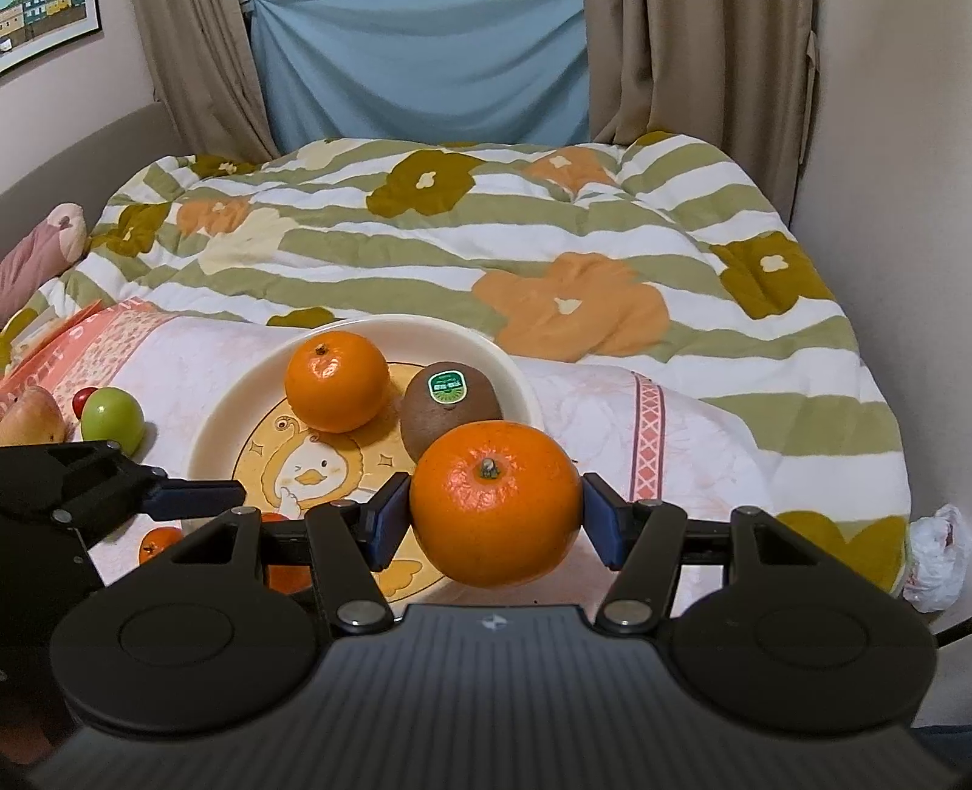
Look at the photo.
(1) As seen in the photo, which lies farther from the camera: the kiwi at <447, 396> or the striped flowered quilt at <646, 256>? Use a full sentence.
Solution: Of the kiwi at <447, 396> and the striped flowered quilt at <646, 256>, the one sitting further away is the striped flowered quilt.
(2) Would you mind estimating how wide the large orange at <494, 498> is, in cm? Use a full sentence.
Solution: The real-world width of the large orange at <494, 498> is close to 4.9 cm.
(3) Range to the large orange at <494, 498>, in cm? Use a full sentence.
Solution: The large orange at <494, 498> lies at roughly 11.7 cm from the camera.
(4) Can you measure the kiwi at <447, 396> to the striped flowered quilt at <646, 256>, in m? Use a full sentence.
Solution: A string stretched from the kiwi at <447, 396> to the striped flowered quilt at <646, 256> would measure 0.544 m.
